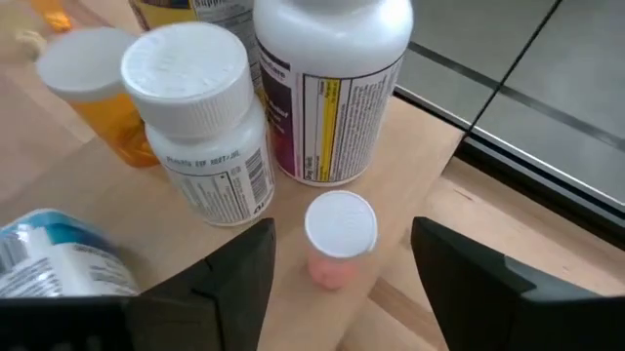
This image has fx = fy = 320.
- width across the white bottle at pixel (x=186, y=68): 4.6 centimeters
- longest extent of the white bottle at pixel (x=186, y=68): 9.7 centimeters
- the white bottle at pixel (x=186, y=68) depth (from camera): 10.8 centimeters
